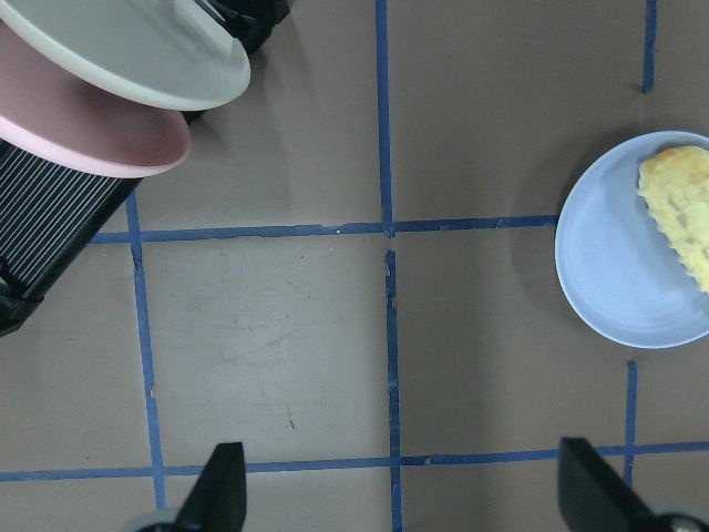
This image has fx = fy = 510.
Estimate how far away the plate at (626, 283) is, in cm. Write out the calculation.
Physical span ≈ 19.1 cm
Edge pixels: (632, 139), (632, 345)
Span in pixels = 345 - 139 = 206 px
Distance from the camera = focal length × physical span / span in pixels = 510 × 19.1 / 206 = 47.3 cm
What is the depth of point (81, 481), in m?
0.524
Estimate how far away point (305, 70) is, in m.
0.467
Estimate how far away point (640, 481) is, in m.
0.534
